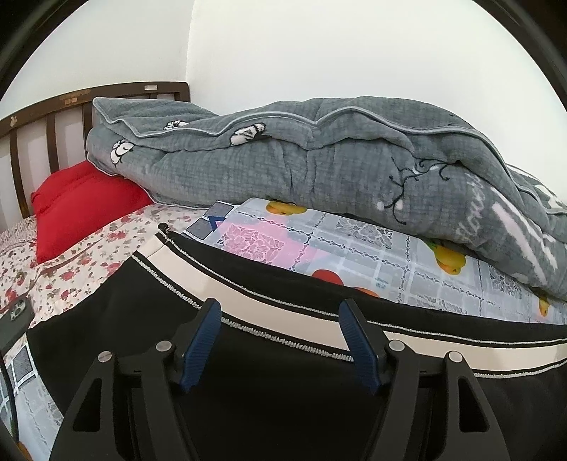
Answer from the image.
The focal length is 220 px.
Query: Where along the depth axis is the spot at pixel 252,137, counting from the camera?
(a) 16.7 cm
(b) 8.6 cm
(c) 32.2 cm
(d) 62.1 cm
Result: c
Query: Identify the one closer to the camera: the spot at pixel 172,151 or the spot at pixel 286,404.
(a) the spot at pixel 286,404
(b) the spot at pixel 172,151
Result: a
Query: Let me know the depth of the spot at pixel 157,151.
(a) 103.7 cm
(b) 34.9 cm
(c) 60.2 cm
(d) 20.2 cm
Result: b
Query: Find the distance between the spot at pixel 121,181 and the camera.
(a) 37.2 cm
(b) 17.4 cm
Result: a
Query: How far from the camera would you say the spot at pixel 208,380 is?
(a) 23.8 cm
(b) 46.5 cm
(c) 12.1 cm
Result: c
